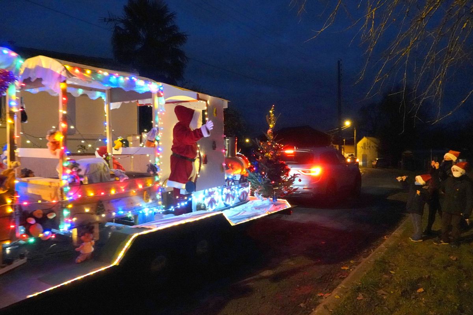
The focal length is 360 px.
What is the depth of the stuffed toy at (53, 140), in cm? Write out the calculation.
Opposite edges: (55, 128), (51, 154)
Physical size ≈ 31.8 cm
Apparent size = √((55 - 51)² + (154 - 128)²) = 26 px
Distance from the camera = focal length × physical size / apparent size = 360 × 31.8 / 26 = 440.3 cm
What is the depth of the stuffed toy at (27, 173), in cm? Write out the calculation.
Opposite edges: (20, 173), (34, 173)
Physical size ≈ 19.1 cm
Apparent size = 34 - 20 = 14 px
Distance from the camera = focal length × physical size / apparent size = 360 × 19.1 / 14 = 491.1 cm
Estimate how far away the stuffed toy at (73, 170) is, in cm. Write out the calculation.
Opposite edges: (71, 159), (76, 184)
Physical size ≈ 32.5 cm
Apparent size = √((76 - 71)² + (184 - 159)²) = 25 px
Distance from the camera = focal length × physical size / apparent size = 360 × 32.5 / 25 = 468.0 cm
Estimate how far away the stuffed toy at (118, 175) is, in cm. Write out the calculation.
Opposite edges: (113, 168), (122, 181)
Physical size ≈ 22.7 cm
Apparent size = √((122 - 113)² + (181 - 168)²) = 16 px
Distance from the camera = focal length × physical size / apparent size = 360 × 22.7 / 16 = 510.8 cm
